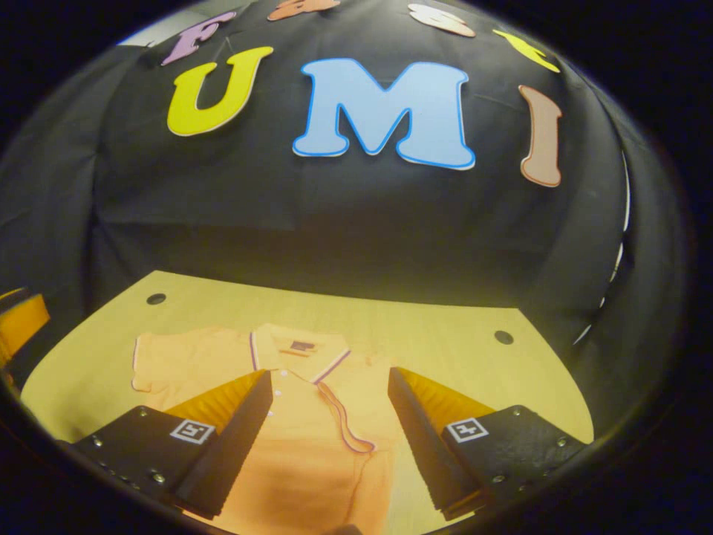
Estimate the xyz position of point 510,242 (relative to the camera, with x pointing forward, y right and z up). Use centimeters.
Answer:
(45.5, 35.3, 6.6)

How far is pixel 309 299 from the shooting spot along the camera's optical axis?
0.49 metres

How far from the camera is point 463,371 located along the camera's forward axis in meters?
0.34

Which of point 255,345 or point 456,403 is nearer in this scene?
point 456,403

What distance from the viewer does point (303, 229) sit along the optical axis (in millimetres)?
463

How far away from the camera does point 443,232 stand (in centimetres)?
45.6

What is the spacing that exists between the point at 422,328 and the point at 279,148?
0.49 metres

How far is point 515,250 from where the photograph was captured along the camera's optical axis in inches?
18.28

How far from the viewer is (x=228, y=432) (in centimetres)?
6.3

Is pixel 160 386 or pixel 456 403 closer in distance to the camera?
pixel 456 403

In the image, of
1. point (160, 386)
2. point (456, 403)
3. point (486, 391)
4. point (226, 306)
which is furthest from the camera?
point (226, 306)

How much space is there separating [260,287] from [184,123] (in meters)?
0.50

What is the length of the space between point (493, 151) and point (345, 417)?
0.56 m

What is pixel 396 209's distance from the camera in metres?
0.44

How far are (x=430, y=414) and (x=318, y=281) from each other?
0.46 m

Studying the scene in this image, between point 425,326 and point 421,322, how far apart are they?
0.045 ft

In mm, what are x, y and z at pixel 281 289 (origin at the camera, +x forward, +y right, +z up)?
(539, -176, -59)

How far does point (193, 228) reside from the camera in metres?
0.46

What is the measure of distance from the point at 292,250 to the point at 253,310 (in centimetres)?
16.5

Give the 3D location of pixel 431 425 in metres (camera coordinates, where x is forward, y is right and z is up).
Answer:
(0.077, 0.035, -0.076)

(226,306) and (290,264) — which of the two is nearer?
(226,306)

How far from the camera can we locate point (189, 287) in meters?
0.46

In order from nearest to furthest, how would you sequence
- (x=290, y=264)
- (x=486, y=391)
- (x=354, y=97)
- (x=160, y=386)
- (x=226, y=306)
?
1. (x=160, y=386)
2. (x=486, y=391)
3. (x=354, y=97)
4. (x=226, y=306)
5. (x=290, y=264)
